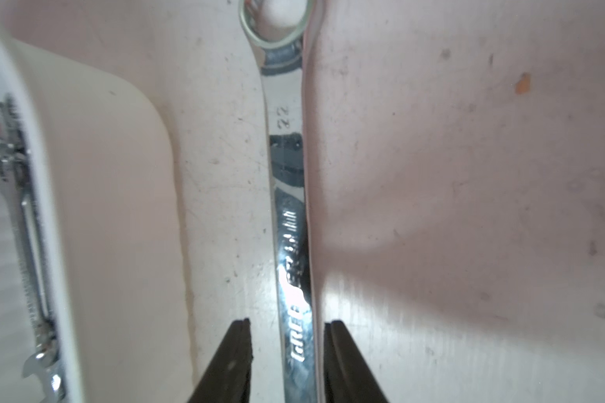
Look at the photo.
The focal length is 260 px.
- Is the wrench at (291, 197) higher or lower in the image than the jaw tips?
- higher
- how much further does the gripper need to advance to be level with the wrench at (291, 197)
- 40 mm
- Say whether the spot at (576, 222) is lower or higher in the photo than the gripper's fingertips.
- higher
